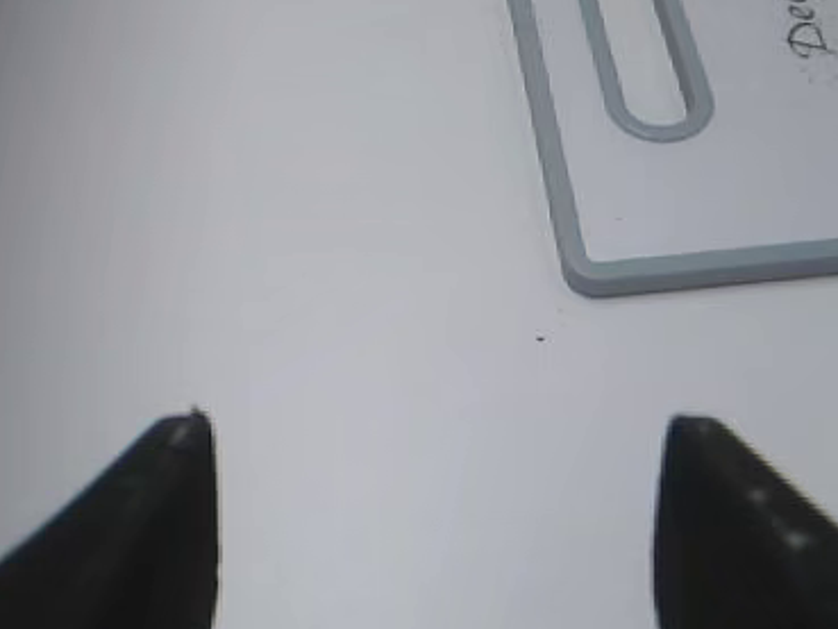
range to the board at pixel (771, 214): 39.4 centimeters
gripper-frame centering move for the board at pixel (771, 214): right: 12.2 centimeters; down: 6.9 centimeters
